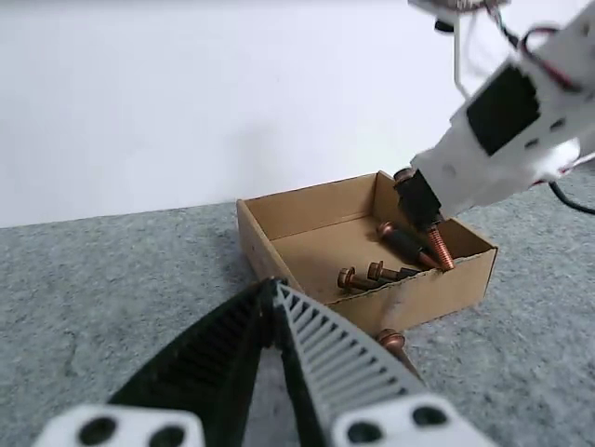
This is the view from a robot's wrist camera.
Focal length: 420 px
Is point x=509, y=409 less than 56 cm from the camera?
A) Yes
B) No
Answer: A
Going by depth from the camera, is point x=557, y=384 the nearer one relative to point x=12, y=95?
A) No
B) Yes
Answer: B
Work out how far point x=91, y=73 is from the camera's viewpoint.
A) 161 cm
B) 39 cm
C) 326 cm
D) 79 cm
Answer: B
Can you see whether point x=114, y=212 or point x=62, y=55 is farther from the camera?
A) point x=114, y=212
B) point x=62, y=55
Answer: A
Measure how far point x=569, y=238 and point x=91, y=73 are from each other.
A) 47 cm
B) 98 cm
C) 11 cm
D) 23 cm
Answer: A
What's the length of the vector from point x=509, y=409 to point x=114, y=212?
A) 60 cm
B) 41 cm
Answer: B
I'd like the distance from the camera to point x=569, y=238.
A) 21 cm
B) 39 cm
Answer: B
